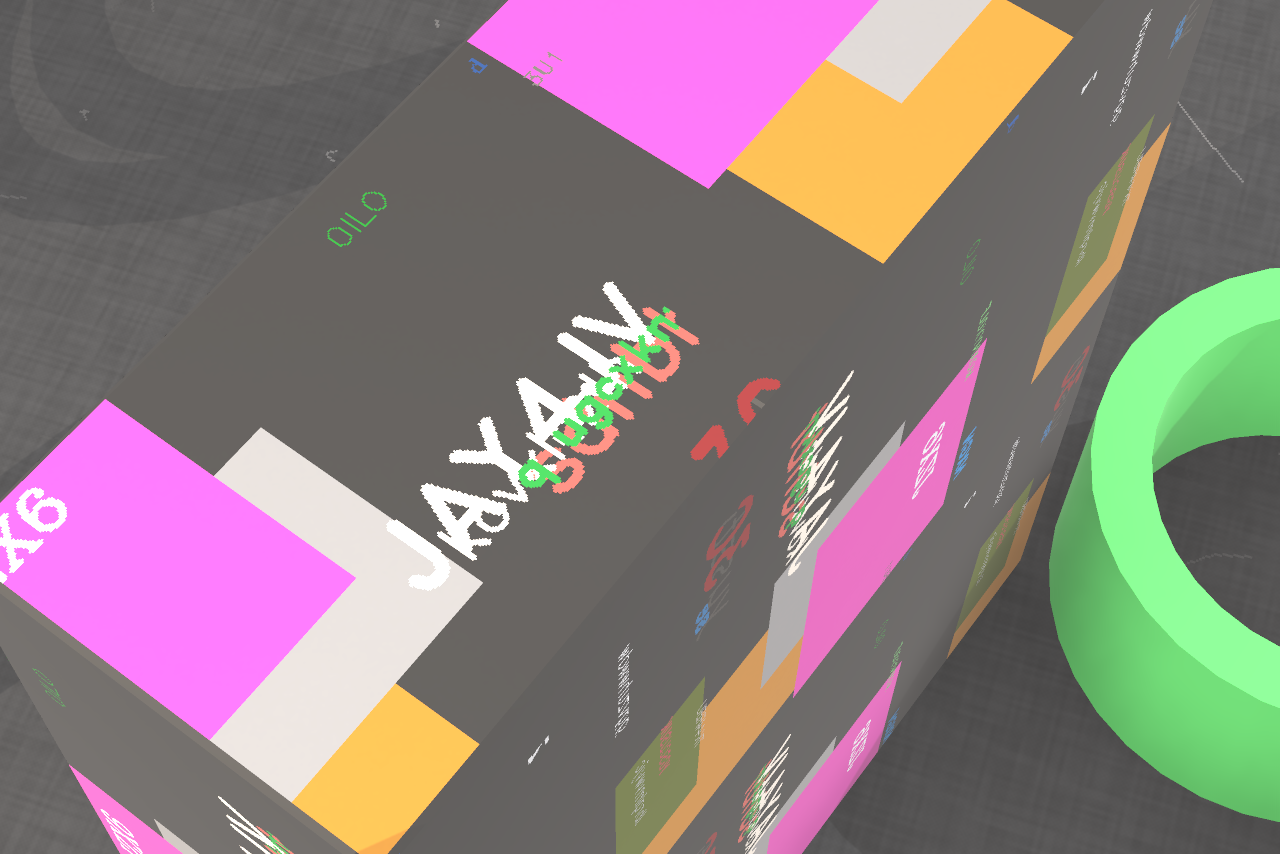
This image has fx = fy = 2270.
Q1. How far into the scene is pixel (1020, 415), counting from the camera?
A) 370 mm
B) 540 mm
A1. A)

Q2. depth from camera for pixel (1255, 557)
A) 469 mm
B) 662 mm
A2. A)

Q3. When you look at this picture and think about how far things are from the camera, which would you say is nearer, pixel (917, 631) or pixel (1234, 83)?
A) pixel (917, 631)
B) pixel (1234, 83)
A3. A)

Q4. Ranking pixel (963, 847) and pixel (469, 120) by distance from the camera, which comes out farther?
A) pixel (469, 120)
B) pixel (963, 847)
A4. B)

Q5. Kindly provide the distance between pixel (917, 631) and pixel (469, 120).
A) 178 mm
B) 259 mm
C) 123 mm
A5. A)

